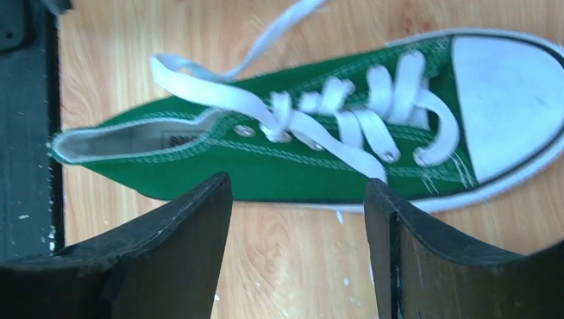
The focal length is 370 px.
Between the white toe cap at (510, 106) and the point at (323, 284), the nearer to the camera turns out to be the white toe cap at (510, 106).
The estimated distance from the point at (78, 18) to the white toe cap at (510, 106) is 316 millimetres.
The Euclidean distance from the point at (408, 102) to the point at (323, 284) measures 122 millimetres.
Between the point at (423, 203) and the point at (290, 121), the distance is 81 millimetres.
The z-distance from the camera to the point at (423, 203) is 185 millimetres.
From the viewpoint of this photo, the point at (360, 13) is 225 millimetres away.
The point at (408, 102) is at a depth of 165 millimetres.
